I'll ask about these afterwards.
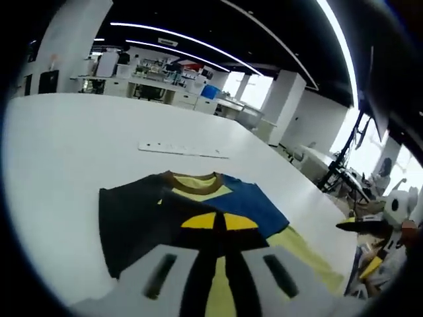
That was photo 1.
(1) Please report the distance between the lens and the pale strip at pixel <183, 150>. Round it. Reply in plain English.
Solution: From the viewpoint of this photo, the pale strip at pixel <183, 150> is 0.4 m away.
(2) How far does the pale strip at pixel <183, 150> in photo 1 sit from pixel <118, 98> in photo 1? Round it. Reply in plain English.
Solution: The estimated distance from the pale strip at pixel <183, 150> in photo 1 to pixel <118, 98> in photo 1 is 0.6 m.
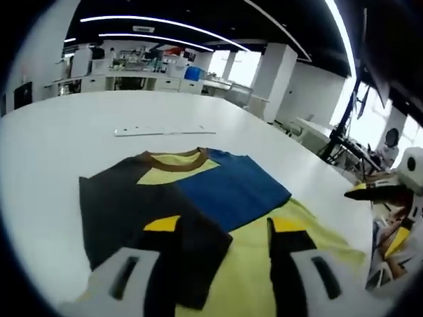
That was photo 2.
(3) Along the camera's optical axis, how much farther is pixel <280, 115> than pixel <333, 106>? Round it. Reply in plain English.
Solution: Pixel <280, 115> is farther from the camera than pixel <333, 106> by 1.5 m.
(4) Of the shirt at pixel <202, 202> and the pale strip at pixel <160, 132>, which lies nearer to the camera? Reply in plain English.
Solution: Of the shirt at pixel <202, 202> and the pale strip at pixel <160, 132>, the lower depth value goes to the shirt.
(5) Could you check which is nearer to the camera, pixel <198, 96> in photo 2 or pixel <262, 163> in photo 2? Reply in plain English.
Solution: Out of pixel <198, 96> in photo 2 and pixel <262, 163> in photo 2, closest to the camera is pixel <262, 163> in photo 2.
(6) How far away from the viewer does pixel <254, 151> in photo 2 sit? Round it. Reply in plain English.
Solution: The camera's distance to pixel <254, 151> in photo 2 comes out to 0.4 m.
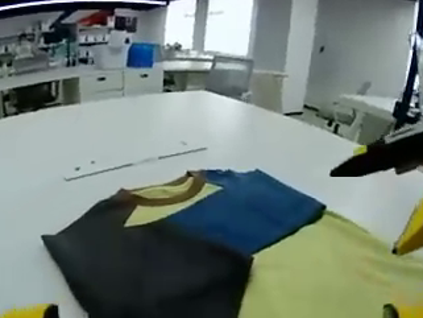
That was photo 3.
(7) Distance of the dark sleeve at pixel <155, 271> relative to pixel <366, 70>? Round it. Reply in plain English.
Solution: From pixel <366, 70> to the dark sleeve at pixel <155, 271> it is 5.2 m.
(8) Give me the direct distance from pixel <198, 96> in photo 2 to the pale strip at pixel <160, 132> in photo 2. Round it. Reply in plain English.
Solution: The estimated distance from the pale strip at pixel <160, 132> in photo 2 to pixel <198, 96> in photo 2 is 0.6 m.
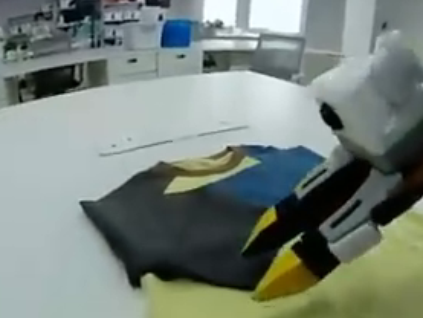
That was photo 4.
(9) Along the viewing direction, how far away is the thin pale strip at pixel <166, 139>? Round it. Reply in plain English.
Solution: From the viewpoint of this photo, the thin pale strip at pixel <166, 139> is 0.6 m away.
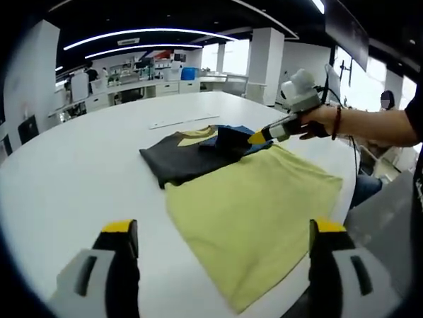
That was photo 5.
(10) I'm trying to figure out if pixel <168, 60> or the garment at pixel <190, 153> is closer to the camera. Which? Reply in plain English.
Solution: Out of pixel <168, 60> and the garment at pixel <190, 153>, closest to the camera is the garment at pixel <190, 153>.
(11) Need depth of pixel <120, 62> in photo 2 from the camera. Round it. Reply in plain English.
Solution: The camera is separated from pixel <120, 62> in photo 2 by 3.3 m.
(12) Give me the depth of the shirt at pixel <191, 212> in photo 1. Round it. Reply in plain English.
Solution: The shirt at pixel <191, 212> in photo 1 has a depth from the camera of 0.2 m.
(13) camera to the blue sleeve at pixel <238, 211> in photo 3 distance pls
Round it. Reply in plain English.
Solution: From the lens, the blue sleeve at pixel <238, 211> in photo 3 is about 0.4 m away.
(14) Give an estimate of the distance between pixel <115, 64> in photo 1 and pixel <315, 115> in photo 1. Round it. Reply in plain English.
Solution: The vector from pixel <115, 64> in photo 1 to pixel <315, 115> in photo 1 has a length of 5.6 m.
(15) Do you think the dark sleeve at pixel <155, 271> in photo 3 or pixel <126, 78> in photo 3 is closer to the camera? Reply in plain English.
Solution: Depth-wise, of the dark sleeve at pixel <155, 271> in photo 3 and pixel <126, 78> in photo 3, the nearer is the dark sleeve at pixel <155, 271> in photo 3.
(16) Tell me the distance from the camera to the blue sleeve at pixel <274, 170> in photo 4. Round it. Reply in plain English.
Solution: The depth at the blue sleeve at pixel <274, 170> in photo 4 is 0.4 m.
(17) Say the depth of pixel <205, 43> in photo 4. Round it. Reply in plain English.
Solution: The distance between the lens and pixel <205, 43> in photo 4 is 3.1 m.
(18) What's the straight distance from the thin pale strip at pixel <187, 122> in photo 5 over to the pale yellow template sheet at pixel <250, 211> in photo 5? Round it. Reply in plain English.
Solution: The segment joining the thin pale strip at pixel <187, 122> in photo 5 and the pale yellow template sheet at pixel <250, 211> in photo 5 has a length of 0.4 m.
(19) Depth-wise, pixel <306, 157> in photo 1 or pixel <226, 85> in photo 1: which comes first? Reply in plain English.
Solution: In the comparison between pixel <306, 157> in photo 1 and pixel <226, 85> in photo 1, the closer to the camera is pixel <306, 157> in photo 1.
